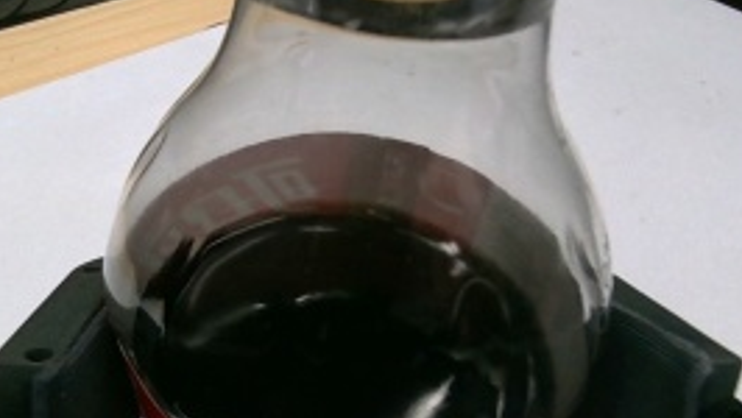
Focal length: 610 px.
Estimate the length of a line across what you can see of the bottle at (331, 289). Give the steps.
True size ≈ 6.3 cm
Endpoints: (110, 289), (609, 289)
Size in the image = 609 - 110 = 499 px
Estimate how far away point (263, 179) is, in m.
0.064
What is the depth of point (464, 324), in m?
0.065
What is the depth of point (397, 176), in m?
0.061
